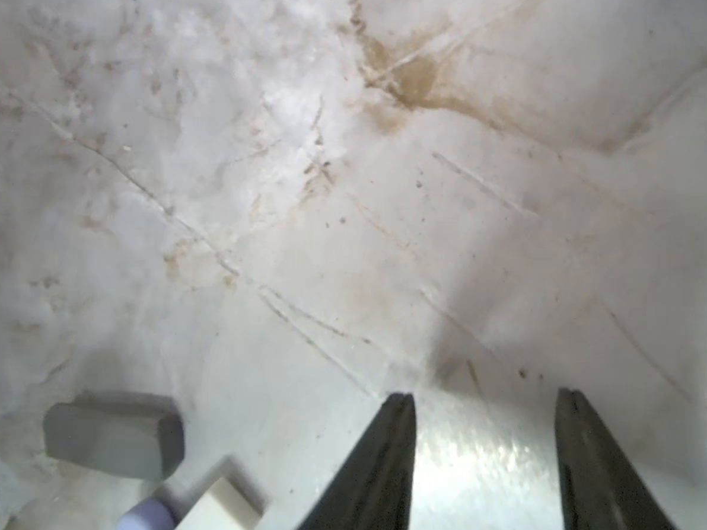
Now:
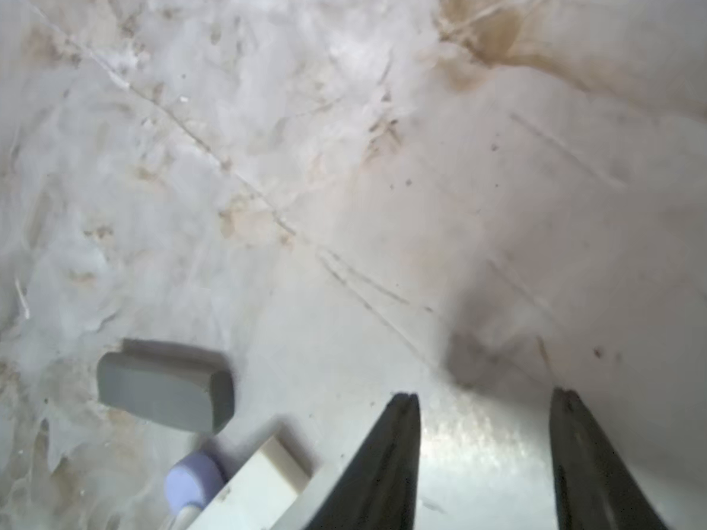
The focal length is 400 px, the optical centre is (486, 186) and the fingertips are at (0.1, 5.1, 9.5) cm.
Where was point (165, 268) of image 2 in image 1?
[112, 315]
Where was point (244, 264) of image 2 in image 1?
[190, 306]
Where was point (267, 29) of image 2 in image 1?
[204, 79]
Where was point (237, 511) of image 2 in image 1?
out of view
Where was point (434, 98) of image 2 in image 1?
[362, 140]
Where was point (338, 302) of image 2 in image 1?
[282, 339]
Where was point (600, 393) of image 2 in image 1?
[529, 411]
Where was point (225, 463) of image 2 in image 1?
[177, 508]
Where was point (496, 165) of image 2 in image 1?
[421, 200]
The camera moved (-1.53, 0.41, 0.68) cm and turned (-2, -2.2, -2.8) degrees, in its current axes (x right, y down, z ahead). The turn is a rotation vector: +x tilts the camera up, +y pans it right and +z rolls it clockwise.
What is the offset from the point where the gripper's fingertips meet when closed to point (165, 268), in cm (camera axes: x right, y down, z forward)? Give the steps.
Match in image 1: (112, 315)
Lens distortion: small
Without the rotation = (112, 315) rotated by (2, 2.2, 2.8) degrees = (138, 278)
Shift in x = 138 - 165 = -27 px
Pixels from centre = 138 - 486 = -348 px
Depth = (focal length * move right - pixels from centre * move ahead) / shift = (400 * (-1.53) - (-348) * 0.68) / (-27) = (-612 - (-236.64)) / (-27) = -375.36 / (-27) = 13.9 cm
Right of the camera ≈ -11.2 cm
Down from the camera ≈ 2.7 cm
From the fingertips = (right, down, depth) - fingertips = (-11.2, 2.7, 13.9) - (0.1, 5.1, 9.5) = (-11.3, -2.4, 4.4) cm
If I closed now, would that point be between the fingertips? no
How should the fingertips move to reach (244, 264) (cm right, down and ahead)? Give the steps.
Match in image 1: (190, 306)
Lens distortion: small
Without the rotation = (190, 306) rotated by (2, 2.2, 2.8) degrees = (211, 274)
Shift in x = 211 - 244 = -33 px
Pixels from centre = 211 - 486 = -275 px
Depth = (focal length * move right - pixels from centre * move ahead) / shift = (400 * (-1.53) - (-275) * 0.68) / (-33) = (-612 - (-187)) / (-33) = -425 / (-33) = 12.9 cm
Right of the camera ≈ -7.8 cm
Down from the camera ≈ 2.3 cm
From the fingertips = (right, down, depth) - fingertips = (-7.8, 2.3, 12.9) - (0.1, 5.1, 9.5) = (-7.9, -2.8, 3.4) cm
If I closed now, would that point be between the fingertips? no
